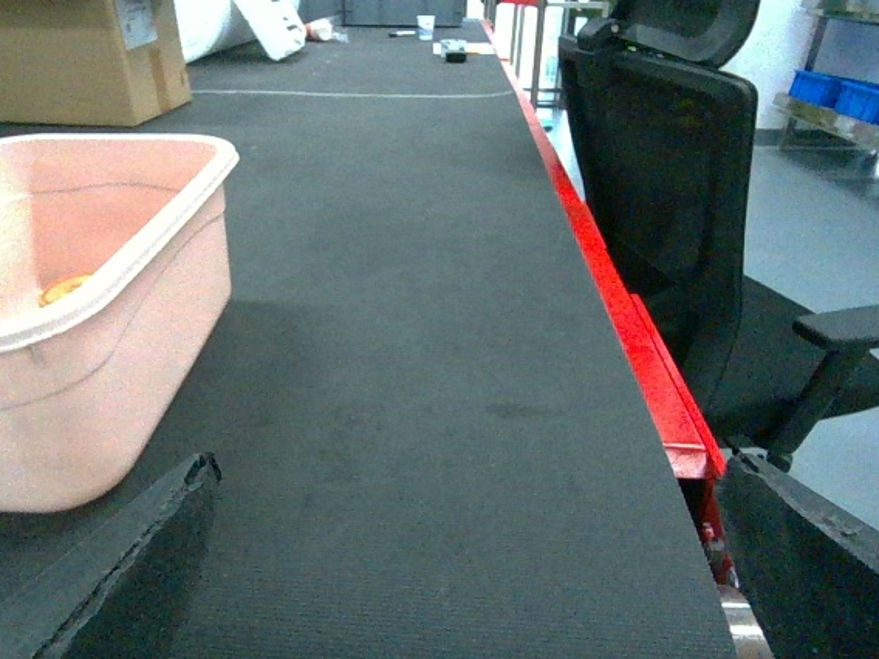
**how far do the fingers have to go forward to get to the box at (34,402)**
6.4 inches

**How far forward along the gripper's axis does the red strip at (692,449) sit relative to the gripper's fingertips?**
10.0 inches

**Is the red strip at (692,449) on the gripper's right or left side?**
Right

**Please say whether the box at (34,402) lies to the right of the robot's hand. Answer yes or no.**
No

